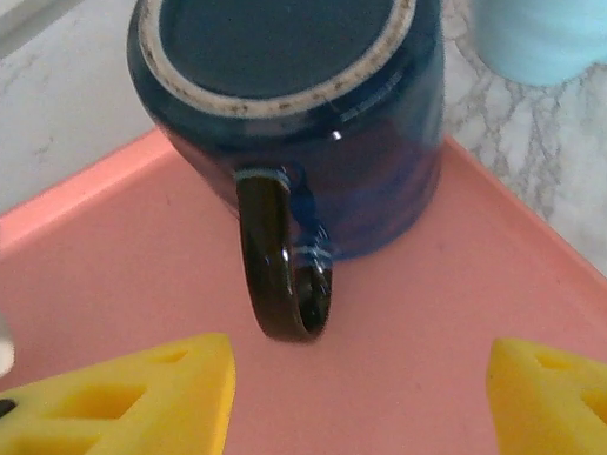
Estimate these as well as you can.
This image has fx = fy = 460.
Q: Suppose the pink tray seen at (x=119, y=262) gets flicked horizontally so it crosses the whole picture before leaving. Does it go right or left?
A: Right
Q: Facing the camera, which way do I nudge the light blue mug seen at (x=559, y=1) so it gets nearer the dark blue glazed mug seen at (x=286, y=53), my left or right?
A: Right
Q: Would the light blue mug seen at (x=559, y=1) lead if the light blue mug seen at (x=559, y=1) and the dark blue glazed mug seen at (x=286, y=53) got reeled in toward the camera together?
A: No
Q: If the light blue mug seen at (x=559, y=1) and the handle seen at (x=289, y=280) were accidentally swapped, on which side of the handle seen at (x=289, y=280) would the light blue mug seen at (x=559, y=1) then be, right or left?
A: Left
